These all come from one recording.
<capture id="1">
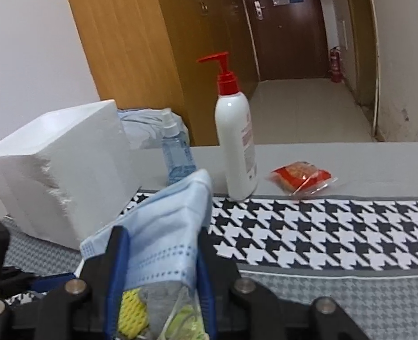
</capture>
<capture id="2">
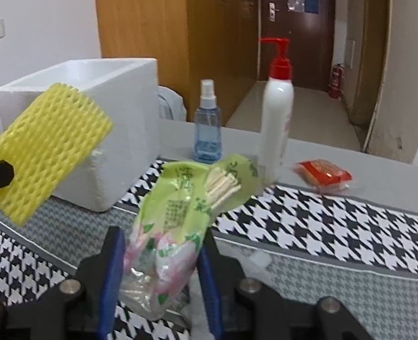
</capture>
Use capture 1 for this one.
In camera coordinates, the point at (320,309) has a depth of 7.2 centimetres.
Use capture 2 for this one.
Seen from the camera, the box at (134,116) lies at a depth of 34.3 centimetres.
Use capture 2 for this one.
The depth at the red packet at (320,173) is 38.2 centimetres.
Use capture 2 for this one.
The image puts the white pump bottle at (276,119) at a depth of 33.7 centimetres.
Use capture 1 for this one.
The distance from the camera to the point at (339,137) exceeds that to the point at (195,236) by 190.4 centimetres.
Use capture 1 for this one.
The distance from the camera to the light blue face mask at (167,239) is 10.4 centimetres.
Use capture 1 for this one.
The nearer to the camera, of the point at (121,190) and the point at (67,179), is the point at (67,179).
